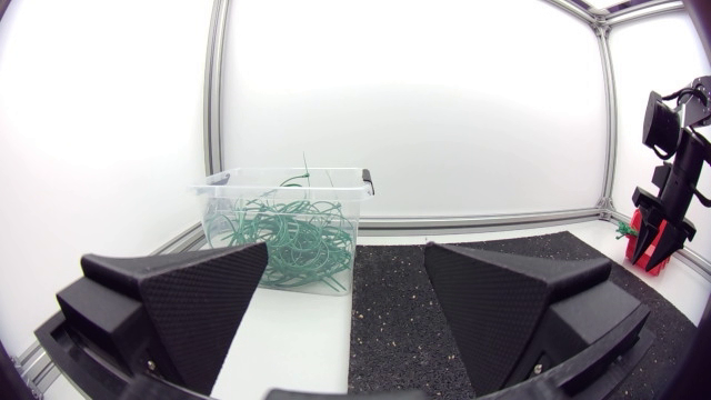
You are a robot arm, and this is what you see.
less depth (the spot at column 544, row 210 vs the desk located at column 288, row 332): The desk located at column 288, row 332
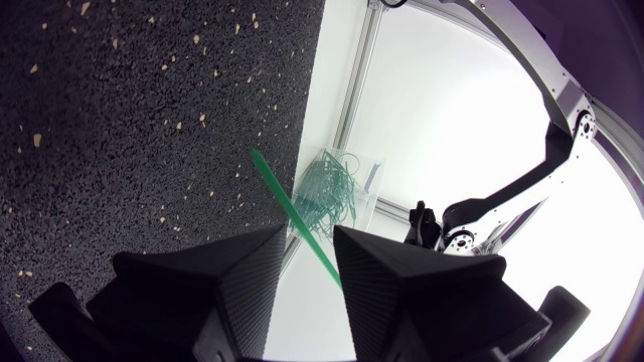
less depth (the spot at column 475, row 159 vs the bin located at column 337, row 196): The bin located at column 337, row 196
